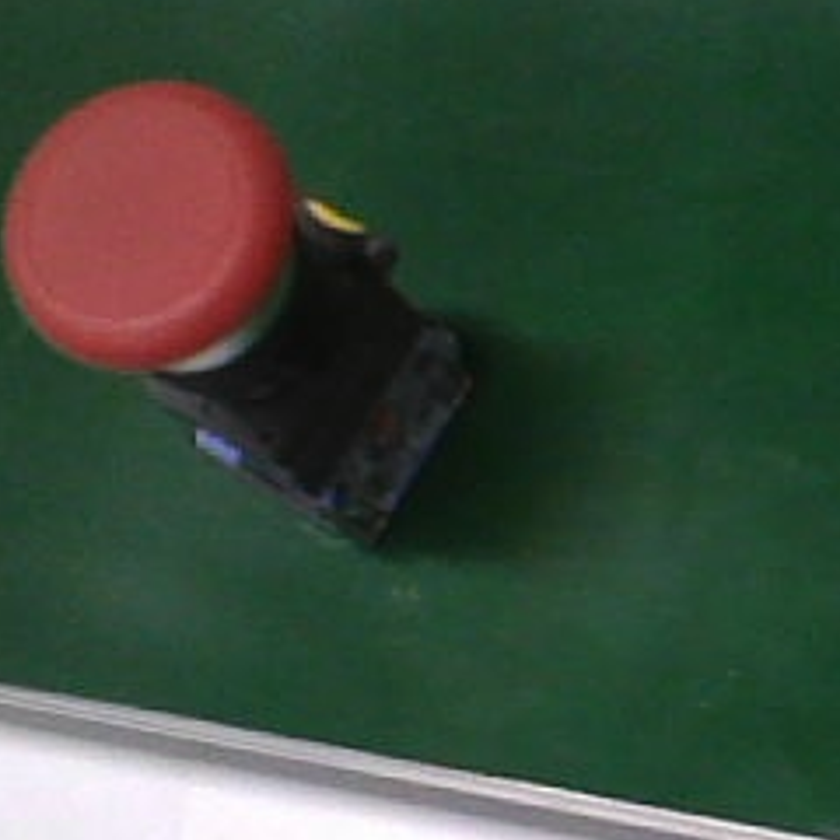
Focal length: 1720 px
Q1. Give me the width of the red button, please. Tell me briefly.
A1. Something like 3.4 centimeters.

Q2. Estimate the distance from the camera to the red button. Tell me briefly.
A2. Its depth is about 20.1 centimeters.

